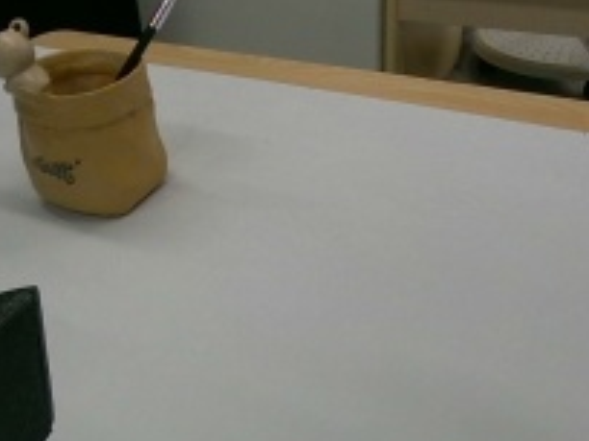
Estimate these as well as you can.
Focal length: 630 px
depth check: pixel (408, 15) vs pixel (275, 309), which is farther Pixel (408, 15).
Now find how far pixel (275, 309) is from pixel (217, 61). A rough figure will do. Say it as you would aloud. Thirty-nine centimetres.
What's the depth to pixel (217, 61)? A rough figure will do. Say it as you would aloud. Sixty-two centimetres.
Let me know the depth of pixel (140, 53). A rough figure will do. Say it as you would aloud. Thirty-six centimetres.
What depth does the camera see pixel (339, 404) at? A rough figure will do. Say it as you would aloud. Twenty-four centimetres.
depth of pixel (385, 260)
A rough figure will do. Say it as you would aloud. Thirty-two centimetres.
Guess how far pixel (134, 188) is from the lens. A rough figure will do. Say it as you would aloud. Thirty-six centimetres.
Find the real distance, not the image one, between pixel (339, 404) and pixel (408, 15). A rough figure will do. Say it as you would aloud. One hundred forty-five centimetres.
